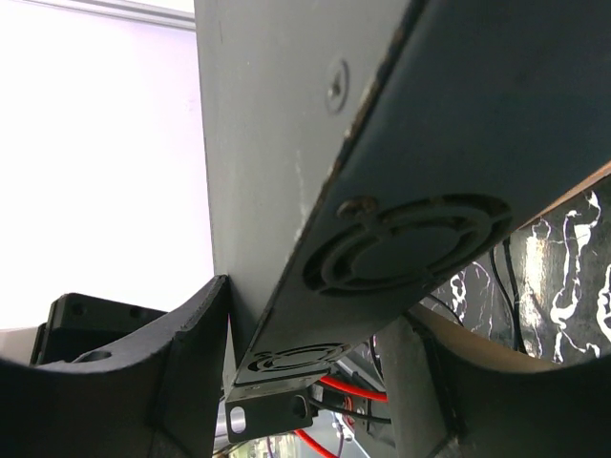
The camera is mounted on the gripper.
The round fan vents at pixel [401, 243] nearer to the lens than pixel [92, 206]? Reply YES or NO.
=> YES
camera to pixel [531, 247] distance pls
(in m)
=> 0.361
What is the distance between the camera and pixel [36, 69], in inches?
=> 29.9
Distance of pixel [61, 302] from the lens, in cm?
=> 22.1
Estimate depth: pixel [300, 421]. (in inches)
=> 7.5
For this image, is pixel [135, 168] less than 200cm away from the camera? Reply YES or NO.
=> YES
